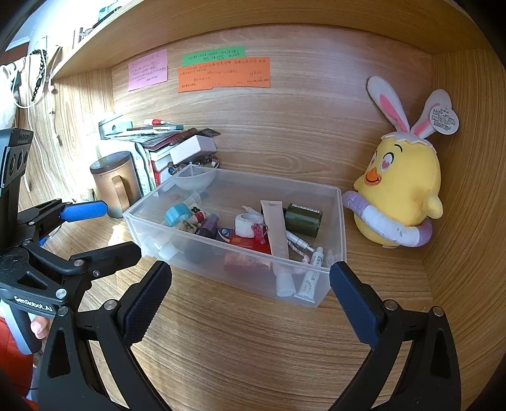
### Which way, left or right, is the wrong direction to pan the camera to centre the yellow plush chick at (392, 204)?
Left.

### To help a person at the camera spot the yellow plush chick, should I tell them it's left or right of the dark green bottle at (303, 220)?
Right.

